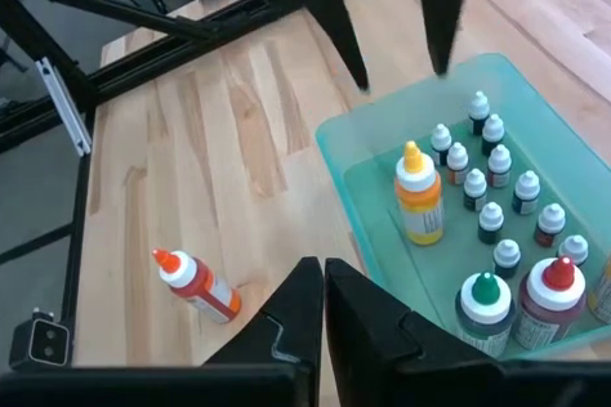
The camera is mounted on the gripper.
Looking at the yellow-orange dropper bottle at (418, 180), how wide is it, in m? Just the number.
0.032

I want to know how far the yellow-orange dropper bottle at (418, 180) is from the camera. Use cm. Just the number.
30.5

